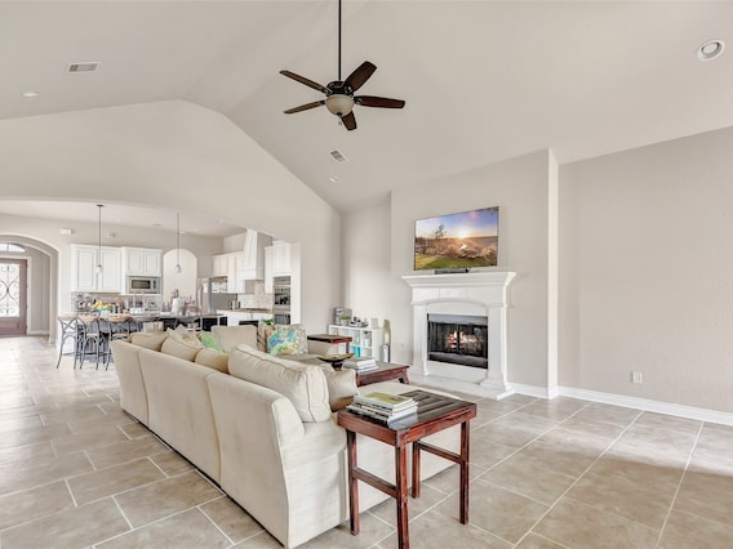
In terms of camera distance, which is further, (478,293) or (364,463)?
(478,293)

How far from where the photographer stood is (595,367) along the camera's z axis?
4.90 m

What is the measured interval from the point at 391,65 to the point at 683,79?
280cm

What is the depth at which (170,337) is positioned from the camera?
3800 millimetres

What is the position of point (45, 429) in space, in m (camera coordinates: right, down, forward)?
(-3.09, 1.50, 3.90)

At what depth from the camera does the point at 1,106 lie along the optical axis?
13.3 feet

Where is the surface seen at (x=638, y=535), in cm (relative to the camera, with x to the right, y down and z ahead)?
(150, 144, 222)

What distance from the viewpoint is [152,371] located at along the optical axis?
11.4 feet

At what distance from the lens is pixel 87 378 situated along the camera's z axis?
625 centimetres

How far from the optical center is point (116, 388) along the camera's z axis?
560cm

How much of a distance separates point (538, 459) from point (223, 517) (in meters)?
2.37

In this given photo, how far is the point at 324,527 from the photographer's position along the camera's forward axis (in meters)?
2.19

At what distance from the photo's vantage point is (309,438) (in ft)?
6.98

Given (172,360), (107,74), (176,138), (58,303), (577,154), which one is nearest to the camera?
(172,360)

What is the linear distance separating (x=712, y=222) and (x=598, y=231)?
1.07 meters

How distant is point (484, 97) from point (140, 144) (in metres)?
4.71

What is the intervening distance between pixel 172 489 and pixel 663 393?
4.89 m

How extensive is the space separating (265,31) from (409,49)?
58.8 inches

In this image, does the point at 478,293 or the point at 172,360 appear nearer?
the point at 172,360

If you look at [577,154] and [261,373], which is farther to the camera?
[577,154]

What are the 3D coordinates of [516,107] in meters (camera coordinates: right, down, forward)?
(1.69, -1.88, 4.52)

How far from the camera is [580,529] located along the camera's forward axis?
2.27m

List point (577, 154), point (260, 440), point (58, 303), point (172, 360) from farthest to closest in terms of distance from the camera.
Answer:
point (58, 303), point (577, 154), point (172, 360), point (260, 440)
